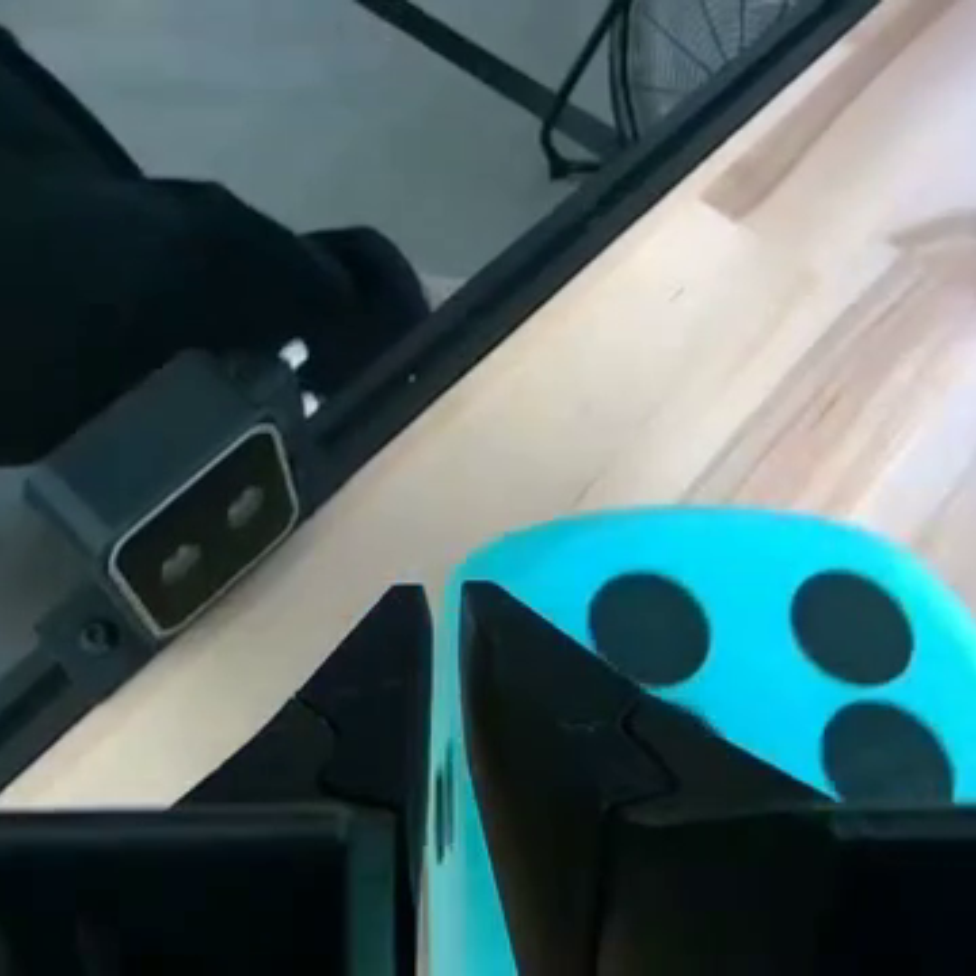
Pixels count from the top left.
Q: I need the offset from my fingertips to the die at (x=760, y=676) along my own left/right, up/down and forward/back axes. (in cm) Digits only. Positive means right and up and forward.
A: 4.1, -1.1, 0.6
